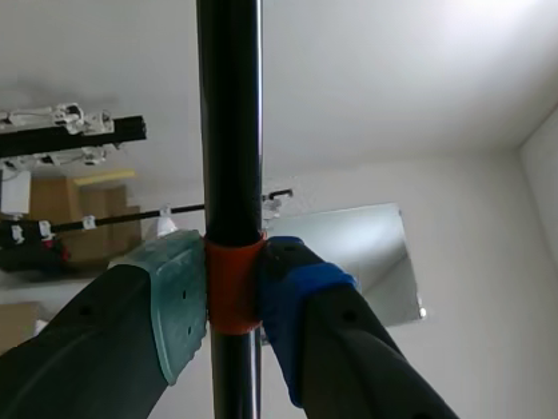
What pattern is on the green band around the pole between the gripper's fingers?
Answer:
The band is orange-red, not green.
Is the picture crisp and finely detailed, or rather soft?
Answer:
Rather soft and slightly grainy.
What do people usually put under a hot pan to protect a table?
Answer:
A trivet or heatproof mat.
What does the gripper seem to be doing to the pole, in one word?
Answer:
Grasping
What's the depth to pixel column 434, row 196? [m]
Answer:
2.70 m
